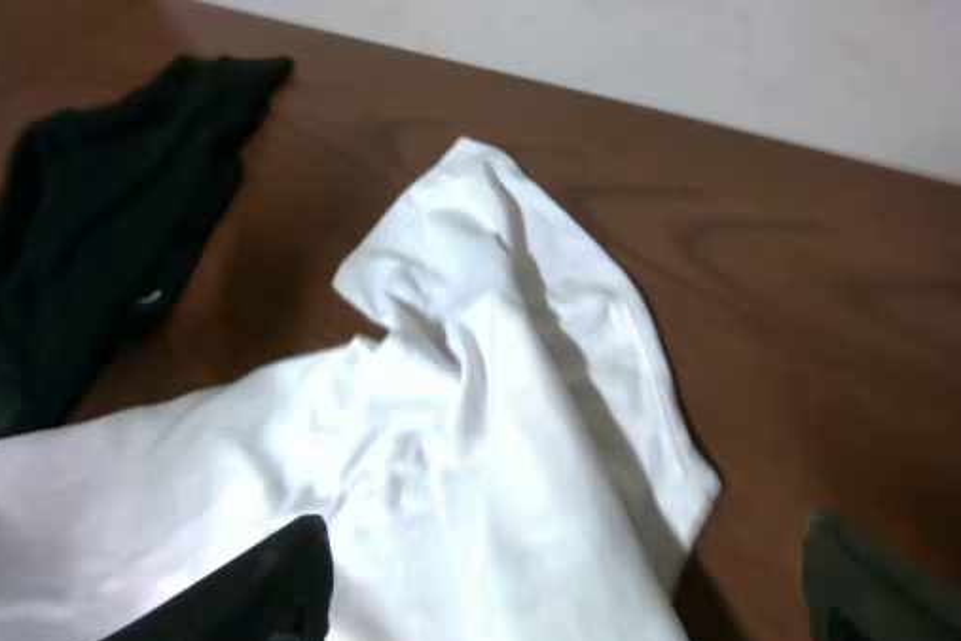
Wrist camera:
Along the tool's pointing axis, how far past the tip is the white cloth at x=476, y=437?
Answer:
about 23 cm
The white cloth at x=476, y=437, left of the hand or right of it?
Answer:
left
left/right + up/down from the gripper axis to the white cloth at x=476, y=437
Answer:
left: 5 cm, down: 13 cm
